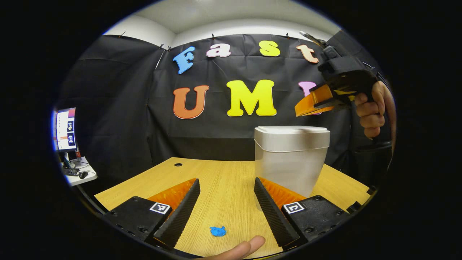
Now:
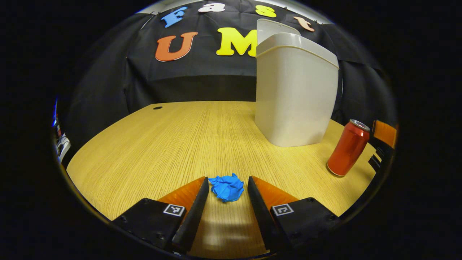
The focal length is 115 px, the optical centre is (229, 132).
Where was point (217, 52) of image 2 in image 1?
[228, 113]
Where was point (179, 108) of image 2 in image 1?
[196, 169]
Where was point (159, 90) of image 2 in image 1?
[180, 147]
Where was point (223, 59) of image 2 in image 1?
[234, 120]
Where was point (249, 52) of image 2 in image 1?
[257, 111]
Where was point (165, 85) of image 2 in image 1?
[184, 143]
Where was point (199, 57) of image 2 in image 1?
[212, 117]
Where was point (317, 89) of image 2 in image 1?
[296, 180]
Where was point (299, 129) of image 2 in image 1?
hidden
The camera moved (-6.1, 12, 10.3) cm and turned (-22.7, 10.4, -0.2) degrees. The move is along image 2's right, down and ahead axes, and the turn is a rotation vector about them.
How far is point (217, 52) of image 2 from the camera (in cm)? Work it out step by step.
Same point in image 1: (228, 113)
Lens distortion: too large to triangulate
Depth by eye ≈ 52.9 cm
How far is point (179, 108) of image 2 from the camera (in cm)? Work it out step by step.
Same point in image 1: (196, 169)
Lens distortion: too large to triangulate
Depth by eye ≈ 50.1 cm
